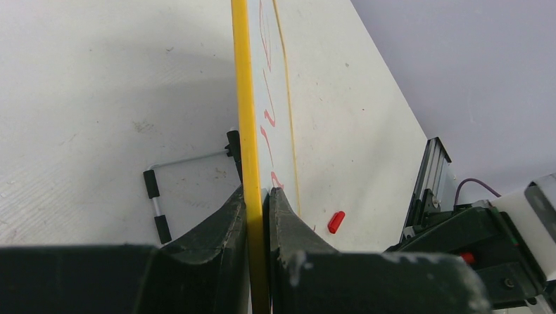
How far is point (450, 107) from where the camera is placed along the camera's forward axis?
31.48 inches

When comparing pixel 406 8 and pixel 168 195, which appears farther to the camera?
pixel 406 8

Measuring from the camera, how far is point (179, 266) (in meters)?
0.042

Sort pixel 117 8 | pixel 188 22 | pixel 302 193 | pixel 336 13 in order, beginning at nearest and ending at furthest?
pixel 117 8 < pixel 188 22 < pixel 302 193 < pixel 336 13

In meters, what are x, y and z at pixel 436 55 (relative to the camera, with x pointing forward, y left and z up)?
(0.741, -0.385, 0.246)

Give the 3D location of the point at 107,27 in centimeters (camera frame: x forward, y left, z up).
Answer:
(30.0, 17.2, 13.1)

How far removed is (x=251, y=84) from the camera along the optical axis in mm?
120

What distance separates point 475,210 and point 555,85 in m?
0.672

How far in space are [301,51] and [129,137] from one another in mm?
340

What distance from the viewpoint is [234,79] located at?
1.316ft

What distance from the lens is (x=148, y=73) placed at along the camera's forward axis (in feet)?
1.044

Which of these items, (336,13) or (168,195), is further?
(336,13)

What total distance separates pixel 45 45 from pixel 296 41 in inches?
14.40

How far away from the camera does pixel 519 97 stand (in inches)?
28.11

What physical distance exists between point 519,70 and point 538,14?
116 mm

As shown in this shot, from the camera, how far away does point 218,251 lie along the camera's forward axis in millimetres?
71

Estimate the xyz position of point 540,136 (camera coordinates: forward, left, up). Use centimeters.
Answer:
(74.0, -63.4, 4.9)

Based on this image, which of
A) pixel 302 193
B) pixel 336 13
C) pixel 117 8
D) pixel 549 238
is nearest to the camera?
pixel 549 238

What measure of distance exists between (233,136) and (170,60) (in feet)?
0.366

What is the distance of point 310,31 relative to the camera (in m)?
0.560

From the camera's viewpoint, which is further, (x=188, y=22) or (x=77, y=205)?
(x=188, y=22)

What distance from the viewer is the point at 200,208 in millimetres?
320

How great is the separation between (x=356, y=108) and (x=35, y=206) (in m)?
0.526
